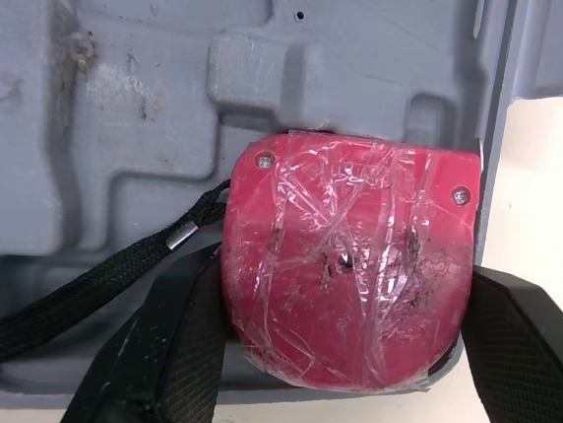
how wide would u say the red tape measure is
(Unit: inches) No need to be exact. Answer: about 2 in
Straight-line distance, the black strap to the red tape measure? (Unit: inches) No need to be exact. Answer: about 2 in
